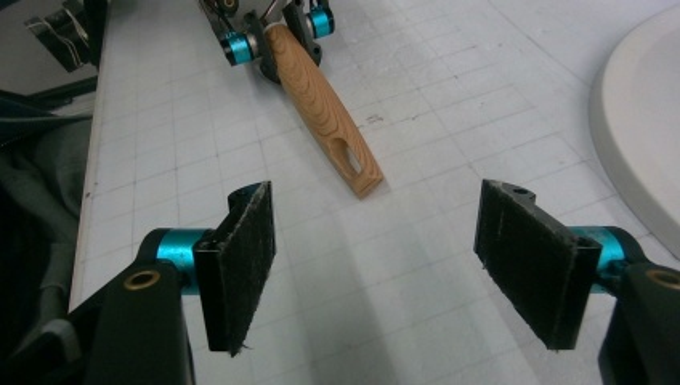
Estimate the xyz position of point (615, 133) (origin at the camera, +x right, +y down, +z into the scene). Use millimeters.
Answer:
(122, -26, 154)

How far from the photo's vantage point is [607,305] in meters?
0.12

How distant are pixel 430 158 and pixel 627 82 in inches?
4.04

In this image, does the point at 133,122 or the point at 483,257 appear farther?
the point at 133,122

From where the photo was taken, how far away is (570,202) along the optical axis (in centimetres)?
15.0

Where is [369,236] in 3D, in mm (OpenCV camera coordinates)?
(13, 20, 154)

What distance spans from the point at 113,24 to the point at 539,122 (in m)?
0.33

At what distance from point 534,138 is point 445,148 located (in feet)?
0.14

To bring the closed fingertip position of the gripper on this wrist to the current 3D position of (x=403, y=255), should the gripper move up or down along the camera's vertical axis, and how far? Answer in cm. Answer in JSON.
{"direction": "down", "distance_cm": 2.1}

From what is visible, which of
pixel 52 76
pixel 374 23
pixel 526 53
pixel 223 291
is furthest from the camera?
pixel 52 76

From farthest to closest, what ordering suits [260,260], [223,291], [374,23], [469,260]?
[374,23]
[469,260]
[260,260]
[223,291]

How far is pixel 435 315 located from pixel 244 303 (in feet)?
0.27

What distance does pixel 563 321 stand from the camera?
69 millimetres

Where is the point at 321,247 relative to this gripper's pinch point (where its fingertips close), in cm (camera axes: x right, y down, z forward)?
(-1.7, 1.8, 4.2)

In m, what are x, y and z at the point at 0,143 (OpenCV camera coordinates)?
(-0.298, -0.042, 0.304)

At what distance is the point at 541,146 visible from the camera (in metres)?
0.17

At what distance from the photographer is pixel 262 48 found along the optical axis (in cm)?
19.1

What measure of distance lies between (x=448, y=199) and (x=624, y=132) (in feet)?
0.27

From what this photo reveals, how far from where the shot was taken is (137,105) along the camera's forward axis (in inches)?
8.90

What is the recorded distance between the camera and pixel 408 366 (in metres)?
0.12

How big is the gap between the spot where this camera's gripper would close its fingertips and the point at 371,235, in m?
0.04

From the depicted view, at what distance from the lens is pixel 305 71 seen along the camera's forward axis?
185mm

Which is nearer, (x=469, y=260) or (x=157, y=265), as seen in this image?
(x=157, y=265)

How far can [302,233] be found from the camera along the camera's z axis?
6.26 inches

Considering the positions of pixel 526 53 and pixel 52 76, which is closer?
pixel 526 53

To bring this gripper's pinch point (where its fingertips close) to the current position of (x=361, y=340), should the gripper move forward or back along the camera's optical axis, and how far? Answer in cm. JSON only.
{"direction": "forward", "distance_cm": 1.9}

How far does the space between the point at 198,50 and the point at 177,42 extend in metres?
0.02
